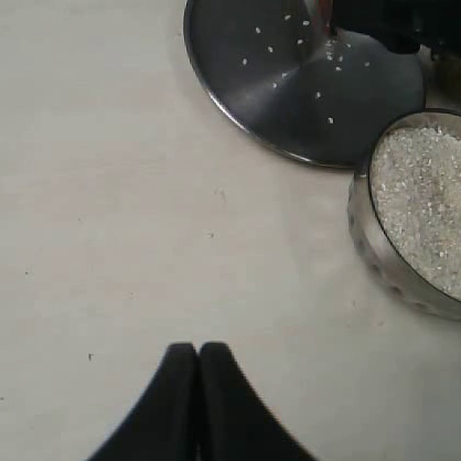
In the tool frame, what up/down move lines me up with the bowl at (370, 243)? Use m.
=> Down 0.044 m
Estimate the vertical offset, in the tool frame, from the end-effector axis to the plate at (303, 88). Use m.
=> Up 0.033 m
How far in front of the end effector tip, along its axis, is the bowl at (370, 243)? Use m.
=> 0.204 m
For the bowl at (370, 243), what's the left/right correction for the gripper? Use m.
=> Right 0.106 m
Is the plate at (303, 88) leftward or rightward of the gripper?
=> Right
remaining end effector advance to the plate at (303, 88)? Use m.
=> 0.339 m
